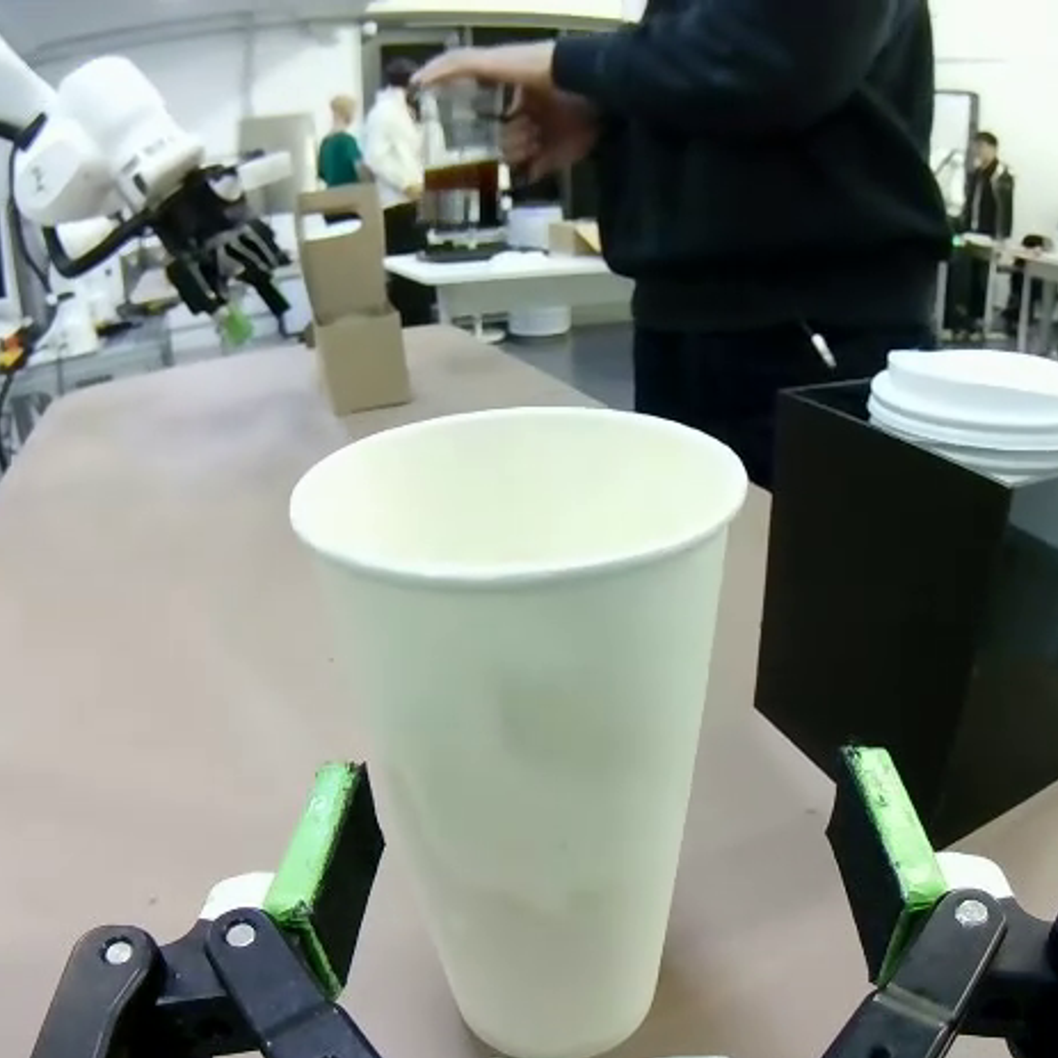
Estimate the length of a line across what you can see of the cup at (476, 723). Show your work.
Actual size ≈ 13.2 cm
Edges: (436, 944), (534, 407)
Apparent size = sqrt((534 - 436)^2 + (944 - 407)^2) = 546 px
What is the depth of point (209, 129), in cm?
546.0
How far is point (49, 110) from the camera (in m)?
0.701
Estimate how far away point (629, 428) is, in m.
0.189
